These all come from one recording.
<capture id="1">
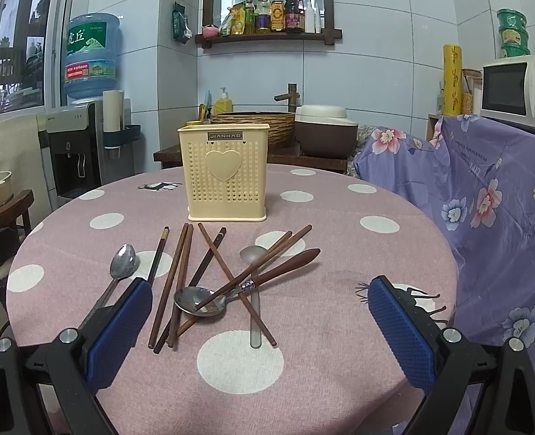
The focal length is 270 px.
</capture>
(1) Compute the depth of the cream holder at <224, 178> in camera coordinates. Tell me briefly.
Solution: The depth of the cream holder at <224, 178> is 41.6 centimeters.
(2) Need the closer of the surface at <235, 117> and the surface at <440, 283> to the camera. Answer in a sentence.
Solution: Of the surface at <440, 283> and the surface at <235, 117>, the one nearer the lens is the surface at <440, 283>.
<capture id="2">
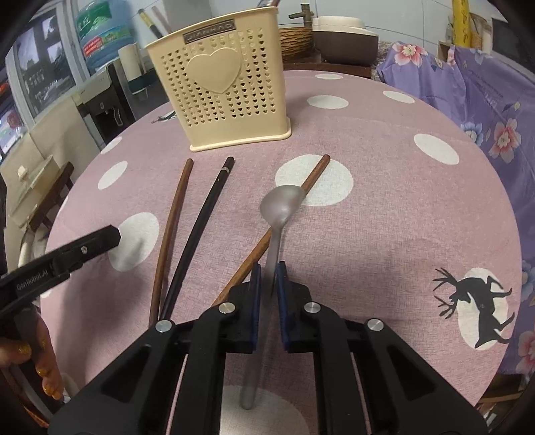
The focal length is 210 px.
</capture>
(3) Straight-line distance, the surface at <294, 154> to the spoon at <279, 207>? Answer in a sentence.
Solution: The real-world distance between the surface at <294, 154> and the spoon at <279, 207> is approximately 8.5 centimeters.
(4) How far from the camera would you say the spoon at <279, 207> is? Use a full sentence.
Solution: The distance from the camera to the spoon at <279, 207> comes out to 14.9 centimeters.
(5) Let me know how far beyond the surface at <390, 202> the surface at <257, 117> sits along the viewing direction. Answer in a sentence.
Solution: From the viewpoint, the surface at <257, 117> is farther than the surface at <390, 202> by approximately 6.1 centimeters.
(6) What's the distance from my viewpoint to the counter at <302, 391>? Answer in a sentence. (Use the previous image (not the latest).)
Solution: The distance from the camera to the counter at <302, 391> is 17.2 centimeters.
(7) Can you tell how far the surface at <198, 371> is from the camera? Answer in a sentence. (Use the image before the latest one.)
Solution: The picture puts the surface at <198, 371> at a depth of 18.6 centimeters.
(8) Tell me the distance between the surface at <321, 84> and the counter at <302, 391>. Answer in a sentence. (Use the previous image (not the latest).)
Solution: The Euclidean distance from the surface at <321, 84> to the counter at <302, 391> measures 136.4 centimeters.
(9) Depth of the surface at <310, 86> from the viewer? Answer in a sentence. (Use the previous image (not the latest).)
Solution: The surface at <310, 86> lies at roughly 125.3 centimeters from the camera.
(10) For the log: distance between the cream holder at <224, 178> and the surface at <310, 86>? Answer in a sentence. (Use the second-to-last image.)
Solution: The real-world distance between the cream holder at <224, 178> and the surface at <310, 86> is approximately 107.6 centimeters.
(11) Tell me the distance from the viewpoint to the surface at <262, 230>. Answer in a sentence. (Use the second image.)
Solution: The surface at <262, 230> has a depth from the camera of 15.3 centimeters.
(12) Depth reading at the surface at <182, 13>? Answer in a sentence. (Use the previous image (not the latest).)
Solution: Along the camera's viewing axis, the surface at <182, 13> is 97.6 centimeters out.
